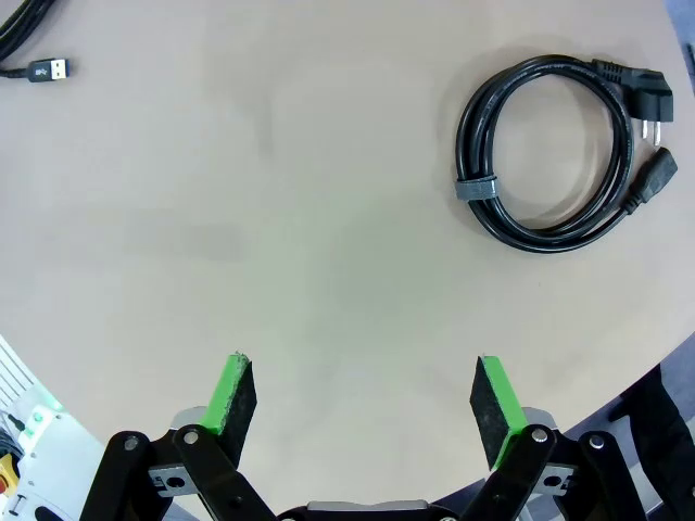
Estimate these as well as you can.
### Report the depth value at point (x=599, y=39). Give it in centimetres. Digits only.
18.9

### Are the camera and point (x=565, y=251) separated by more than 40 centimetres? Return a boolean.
False

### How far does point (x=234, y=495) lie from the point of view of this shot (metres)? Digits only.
0.079

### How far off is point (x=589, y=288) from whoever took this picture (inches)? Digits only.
10.2

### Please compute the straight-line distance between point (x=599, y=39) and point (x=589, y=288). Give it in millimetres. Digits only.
179

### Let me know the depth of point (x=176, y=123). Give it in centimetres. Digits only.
19.7

